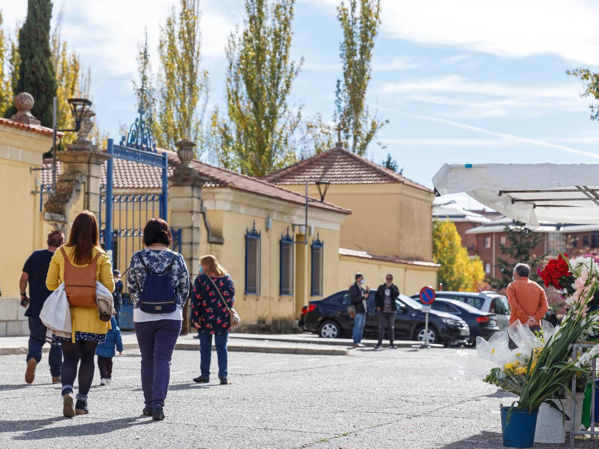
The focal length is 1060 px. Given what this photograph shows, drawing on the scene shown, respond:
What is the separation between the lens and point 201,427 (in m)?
8.77

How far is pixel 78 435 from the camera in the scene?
8182mm

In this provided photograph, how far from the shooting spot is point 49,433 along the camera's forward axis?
8239 millimetres

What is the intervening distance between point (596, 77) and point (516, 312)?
15.9 meters

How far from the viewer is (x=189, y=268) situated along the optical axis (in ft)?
86.0

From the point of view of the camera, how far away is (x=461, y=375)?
877 cm

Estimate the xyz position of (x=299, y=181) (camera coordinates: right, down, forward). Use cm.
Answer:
(0, -177, 4370)

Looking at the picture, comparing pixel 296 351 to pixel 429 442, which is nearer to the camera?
pixel 429 442

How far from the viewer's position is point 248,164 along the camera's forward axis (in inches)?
1798

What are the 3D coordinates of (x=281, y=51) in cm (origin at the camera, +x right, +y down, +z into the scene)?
(-75, -727, 4448)

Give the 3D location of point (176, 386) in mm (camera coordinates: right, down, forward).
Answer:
(-1490, 1956, 12807)

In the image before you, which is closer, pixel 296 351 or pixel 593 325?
pixel 593 325

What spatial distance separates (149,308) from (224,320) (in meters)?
3.88

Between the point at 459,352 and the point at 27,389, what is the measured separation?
5.26 metres

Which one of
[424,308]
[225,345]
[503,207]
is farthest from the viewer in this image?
[424,308]

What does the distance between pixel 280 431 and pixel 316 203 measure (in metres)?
27.4

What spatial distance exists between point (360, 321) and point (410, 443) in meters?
15.7

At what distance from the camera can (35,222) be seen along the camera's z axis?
23.2 metres

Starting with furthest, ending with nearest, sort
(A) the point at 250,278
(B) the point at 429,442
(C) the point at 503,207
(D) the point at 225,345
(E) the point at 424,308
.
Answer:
(A) the point at 250,278 > (E) the point at 424,308 > (D) the point at 225,345 > (C) the point at 503,207 > (B) the point at 429,442

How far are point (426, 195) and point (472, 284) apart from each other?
88.7 feet

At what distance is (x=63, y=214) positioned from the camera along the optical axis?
23.5m

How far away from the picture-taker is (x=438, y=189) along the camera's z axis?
8883 millimetres

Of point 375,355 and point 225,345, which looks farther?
point 375,355
